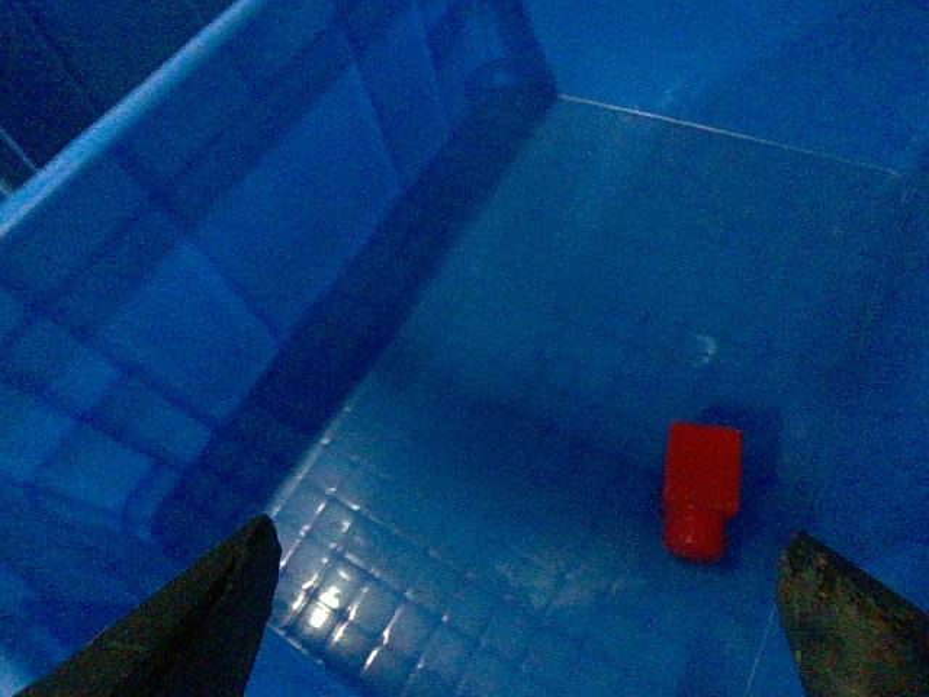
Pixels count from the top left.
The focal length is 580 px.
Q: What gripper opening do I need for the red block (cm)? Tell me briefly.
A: The red block: about 3.2 cm.
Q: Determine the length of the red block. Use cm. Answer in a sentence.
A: I'd put the red block at 6.1 cm.
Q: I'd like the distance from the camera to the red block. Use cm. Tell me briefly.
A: Roughly 25.7 cm from the viewpoint.
